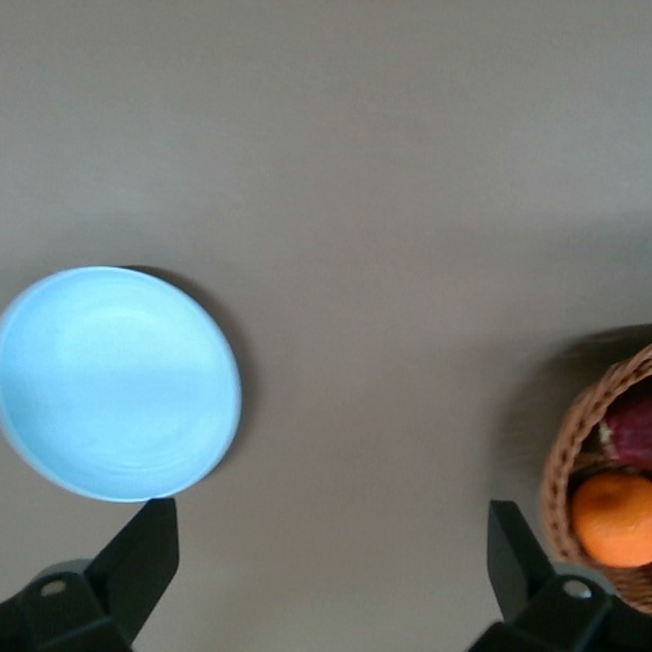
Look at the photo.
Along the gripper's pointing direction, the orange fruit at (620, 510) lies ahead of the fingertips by 8.8 inches.
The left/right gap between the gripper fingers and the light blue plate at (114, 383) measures 7.8 inches left.
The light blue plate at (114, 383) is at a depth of 17.2 inches.
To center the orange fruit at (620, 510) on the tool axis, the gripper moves 8.0 inches right and 3.6 inches down.
